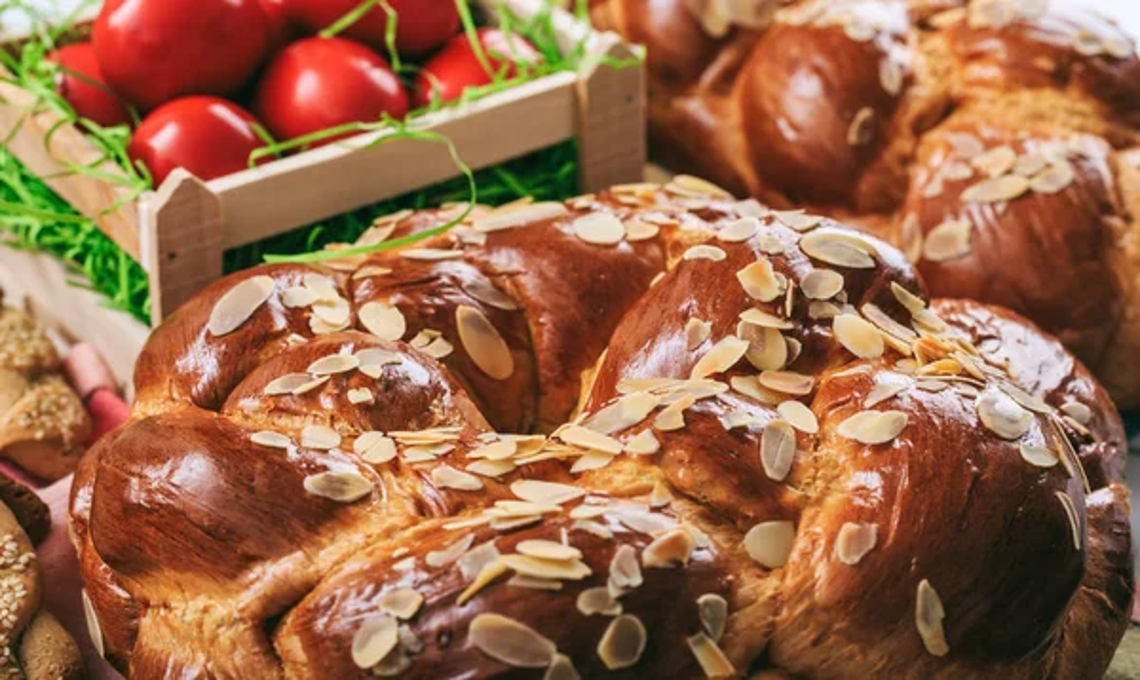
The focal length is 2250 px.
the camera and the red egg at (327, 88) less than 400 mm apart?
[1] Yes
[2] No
2
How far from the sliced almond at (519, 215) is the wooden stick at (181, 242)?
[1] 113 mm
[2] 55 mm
1
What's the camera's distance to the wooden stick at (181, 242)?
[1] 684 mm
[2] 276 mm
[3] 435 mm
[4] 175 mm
1
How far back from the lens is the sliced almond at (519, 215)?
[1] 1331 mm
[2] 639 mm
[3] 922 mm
2
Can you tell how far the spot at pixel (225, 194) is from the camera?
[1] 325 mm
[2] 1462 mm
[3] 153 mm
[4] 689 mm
4
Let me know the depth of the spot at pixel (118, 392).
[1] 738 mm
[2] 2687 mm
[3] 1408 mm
1
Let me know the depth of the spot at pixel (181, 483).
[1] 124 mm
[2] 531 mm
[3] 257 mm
2
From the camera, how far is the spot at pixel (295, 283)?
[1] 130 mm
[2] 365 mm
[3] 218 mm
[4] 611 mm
4
